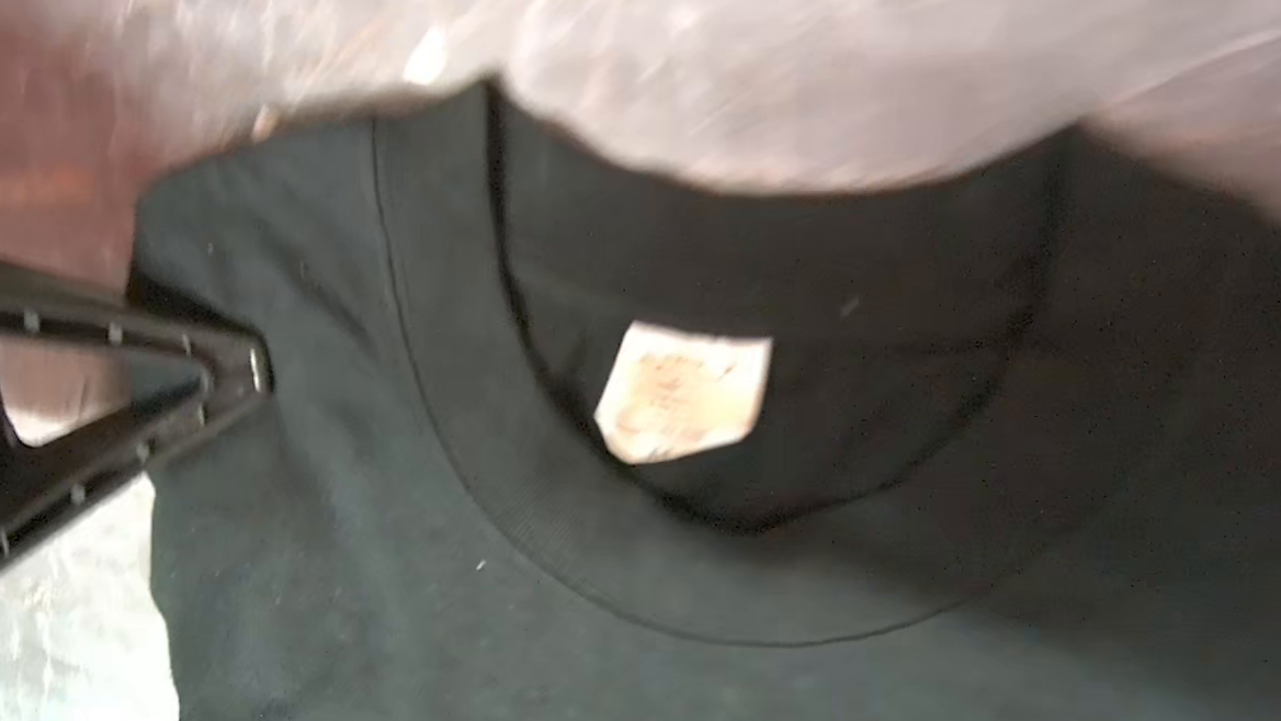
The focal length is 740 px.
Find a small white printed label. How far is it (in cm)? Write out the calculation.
Location: (684, 382)
Edges: (604, 389), (759, 409)
Size in the image = √((759 - 604)² + (409 - 389)²) = 156 px
Physical size ≈ 3.6 cm
Depth = focal length × physical size / size in the image = 740 × 3.6 / 156 = 17.1 cm
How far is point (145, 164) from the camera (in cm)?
20.5
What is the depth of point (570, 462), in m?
0.18
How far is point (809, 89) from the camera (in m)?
0.16
